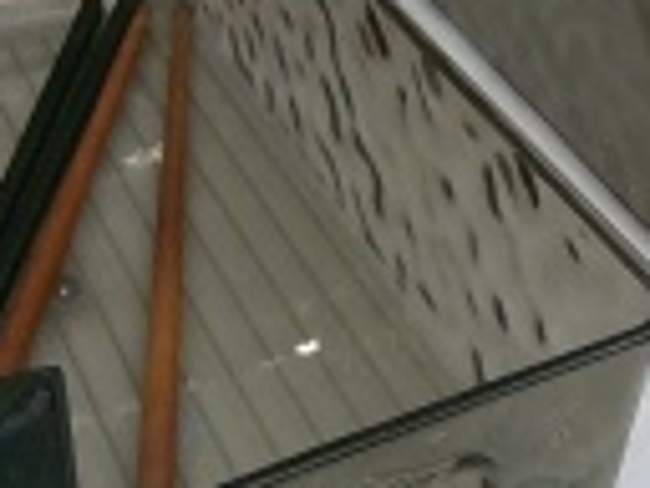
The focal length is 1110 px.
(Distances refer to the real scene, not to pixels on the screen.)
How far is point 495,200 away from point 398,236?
0.055 m

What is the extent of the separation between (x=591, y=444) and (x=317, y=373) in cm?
9.4

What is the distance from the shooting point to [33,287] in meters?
0.278

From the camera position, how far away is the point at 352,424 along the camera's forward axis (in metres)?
0.252

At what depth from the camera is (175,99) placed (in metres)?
0.345

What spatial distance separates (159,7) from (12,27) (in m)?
0.046

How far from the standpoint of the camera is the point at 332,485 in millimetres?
156

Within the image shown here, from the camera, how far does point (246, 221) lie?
12.09 inches

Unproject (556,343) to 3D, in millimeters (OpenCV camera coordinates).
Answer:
(46, 20, 215)

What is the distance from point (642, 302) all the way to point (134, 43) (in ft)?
0.739

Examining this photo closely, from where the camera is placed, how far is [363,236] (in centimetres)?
29.9

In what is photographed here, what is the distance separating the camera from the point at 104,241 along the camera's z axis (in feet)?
0.993

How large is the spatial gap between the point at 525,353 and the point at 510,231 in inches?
1.06

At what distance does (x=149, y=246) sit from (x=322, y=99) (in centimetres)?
5.9

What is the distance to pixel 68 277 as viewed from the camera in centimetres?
29.2

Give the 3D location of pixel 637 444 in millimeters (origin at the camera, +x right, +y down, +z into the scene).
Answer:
(73, 46, 246)

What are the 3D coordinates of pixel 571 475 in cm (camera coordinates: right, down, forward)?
(4.3, 4.0, 18.7)

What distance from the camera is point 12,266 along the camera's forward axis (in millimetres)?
284
